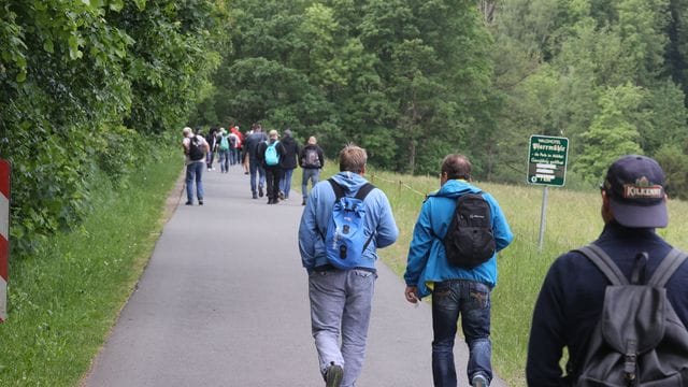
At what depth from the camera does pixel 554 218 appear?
21953mm

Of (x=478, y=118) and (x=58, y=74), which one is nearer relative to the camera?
(x=58, y=74)

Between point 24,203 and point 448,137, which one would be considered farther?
point 448,137

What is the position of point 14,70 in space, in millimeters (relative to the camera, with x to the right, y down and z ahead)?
(-2484, -928, 7555)

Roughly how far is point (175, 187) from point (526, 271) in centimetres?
1783

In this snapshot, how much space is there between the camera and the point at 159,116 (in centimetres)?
1328

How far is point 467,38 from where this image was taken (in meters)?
63.2

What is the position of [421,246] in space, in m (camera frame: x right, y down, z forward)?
(0.50, 0.34, 6.42)

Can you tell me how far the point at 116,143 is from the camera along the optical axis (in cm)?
1741

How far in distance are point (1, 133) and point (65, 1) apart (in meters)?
2.42

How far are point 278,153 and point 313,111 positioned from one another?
4170 cm

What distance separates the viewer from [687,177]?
76312 mm

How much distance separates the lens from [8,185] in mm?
5145

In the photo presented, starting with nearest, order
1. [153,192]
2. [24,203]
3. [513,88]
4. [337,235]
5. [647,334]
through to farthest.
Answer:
1. [647,334]
2. [337,235]
3. [24,203]
4. [153,192]
5. [513,88]

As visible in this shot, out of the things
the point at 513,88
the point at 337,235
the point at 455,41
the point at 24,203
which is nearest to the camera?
the point at 337,235

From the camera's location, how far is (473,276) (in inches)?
249

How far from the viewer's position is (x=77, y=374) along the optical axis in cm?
723

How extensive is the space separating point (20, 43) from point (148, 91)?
628 centimetres

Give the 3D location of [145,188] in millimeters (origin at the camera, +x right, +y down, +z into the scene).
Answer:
(-4975, -121, 25141)

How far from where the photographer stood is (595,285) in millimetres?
3211

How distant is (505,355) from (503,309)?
6.07 ft

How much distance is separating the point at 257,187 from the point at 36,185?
1943 centimetres

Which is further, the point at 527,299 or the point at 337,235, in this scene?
the point at 527,299
